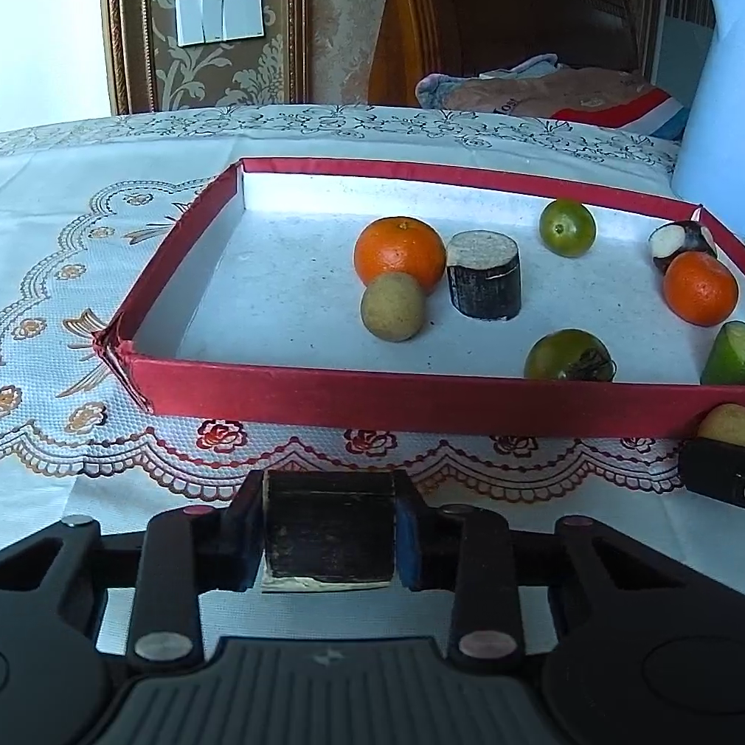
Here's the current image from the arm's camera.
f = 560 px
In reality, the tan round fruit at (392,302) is 2.6 centimetres wide.
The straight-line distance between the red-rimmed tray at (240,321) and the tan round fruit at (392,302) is 6.9 centimetres.
